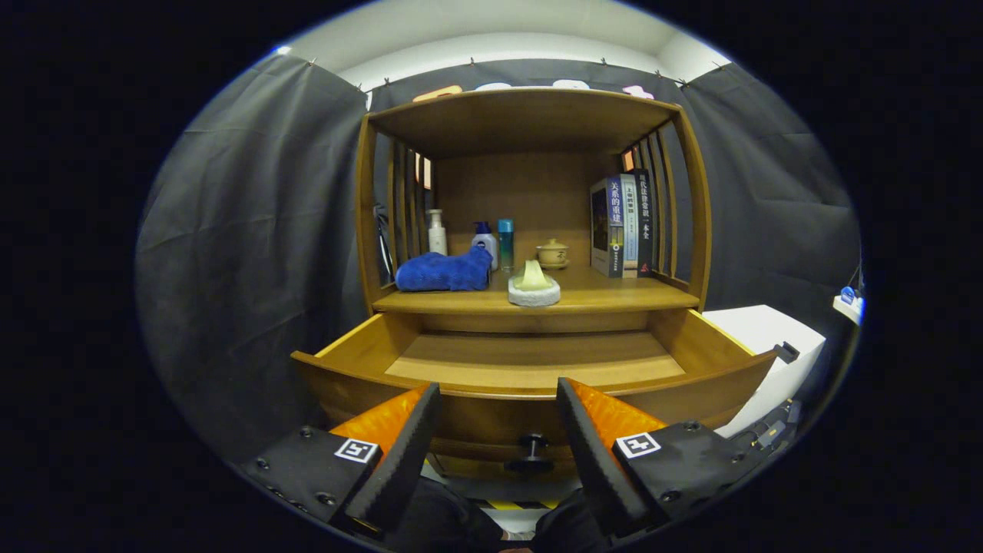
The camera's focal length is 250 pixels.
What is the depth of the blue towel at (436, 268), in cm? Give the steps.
Actual size ≈ 17.4 cm
Edges: (397, 270), (490, 267)
Apparent size = √((490 − 397)² + (270 − 267)²) = 93 px
Distance = focal length × actual size / apparent size = 250 × 17.4 / 93 = 46.8 cm
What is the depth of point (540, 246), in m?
0.630
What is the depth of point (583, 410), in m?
0.101
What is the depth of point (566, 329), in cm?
47.3
